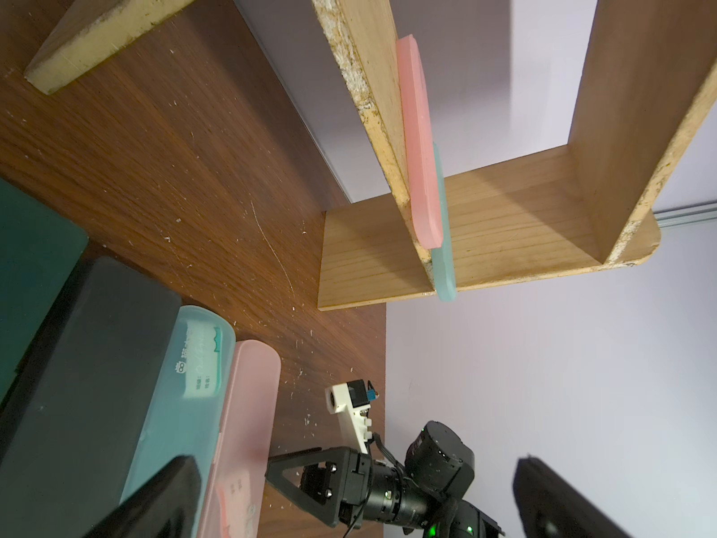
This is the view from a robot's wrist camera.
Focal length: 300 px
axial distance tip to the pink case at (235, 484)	13 cm
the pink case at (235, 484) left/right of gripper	left
